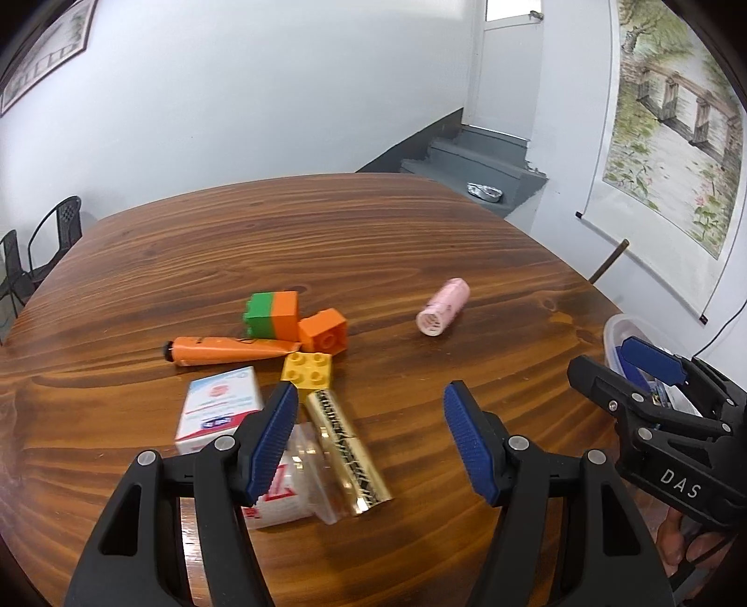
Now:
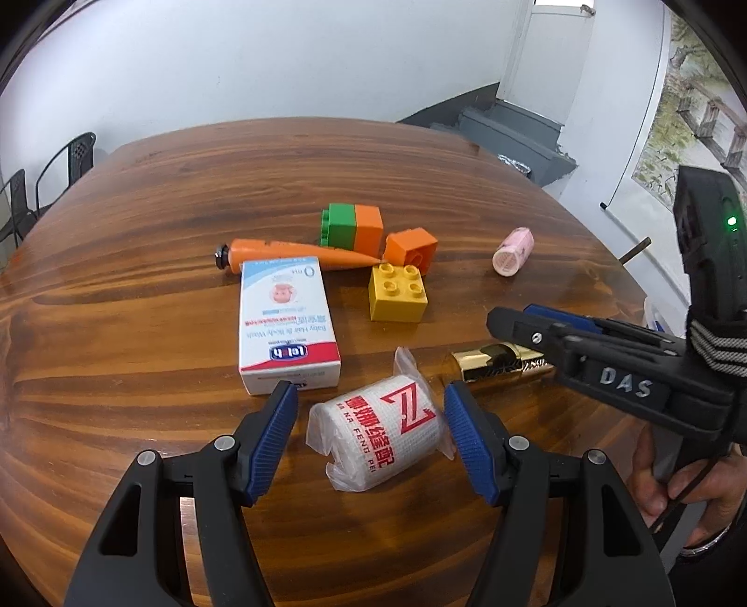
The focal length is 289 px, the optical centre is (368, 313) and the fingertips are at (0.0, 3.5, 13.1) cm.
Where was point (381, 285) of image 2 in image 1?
[287, 375]
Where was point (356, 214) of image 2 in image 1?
[273, 303]
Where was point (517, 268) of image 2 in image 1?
[444, 326]
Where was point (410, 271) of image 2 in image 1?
[317, 358]
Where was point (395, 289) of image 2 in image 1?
[298, 378]
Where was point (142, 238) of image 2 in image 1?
[112, 329]
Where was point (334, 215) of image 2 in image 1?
[254, 307]
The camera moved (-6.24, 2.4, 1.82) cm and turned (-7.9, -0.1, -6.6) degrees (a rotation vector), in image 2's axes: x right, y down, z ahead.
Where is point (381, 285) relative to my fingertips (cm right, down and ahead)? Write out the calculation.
In image 1: (287, 375)
Lens distortion: small
Corrected for the turn = (287, 375) rotated by (7.9, 0.1, 6.6) degrees = (285, 325)
Disparity in x = 285 − 381 = -96 px
Pixels from centre = 285 − 368 = -83 px
Depth = (focal length × move right − pixels from centre × move ahead) / disparity = (289 × (-6.24) − (-83) × 1.82) / (-96) = (-1803.36 − (-151.06)) / (-96) = -1652.3 / (-96) = 17.2 cm
Right of the camera = (x − centre x) × depth / focal length = (381 − 368) × 17.2 / 289 = 0.8 cm
Down from the camera = (y − centre y) × depth / focal length = (285 − 313) × 17.2 / 289 = -1.7 cm
Offset = (right, down, depth) − fingertips = (0.8, -1.7, 17.2) − (0.0, 3.5, 13.1) = (0.8, -5.2, 4.1) cm
Between the fingers? no
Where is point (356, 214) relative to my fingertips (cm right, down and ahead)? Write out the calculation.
In image 1: (273, 303)
Lens distortion: small
Corrected for the turn = (273, 303) rotated by (7.9, 0.1, 6.6) degrees = (276, 252)
Disparity in x = 276 − 356 = -80 px
Pixels from centre = 276 − 368 = -92 px
Depth = (focal length × move right − pixels from centre × move ahead) / disparity = (289 × (-6.24) − (-92) × 1.82) / (-80) = (-1803.36 − (-167.44)) / (-80) = -1635.92 / (-80) = 20.4 cm
Right of the camera ≈ -0.9 cm
Down from the camera ≈ -7.3 cm
Offset = (right, down, depth) − fingertips = (-0.9, -7.3, 20.4) − (0.0, 3.5, 13.1) = (-0.9, -10.8, 7.3) cm
Between the fingers? no
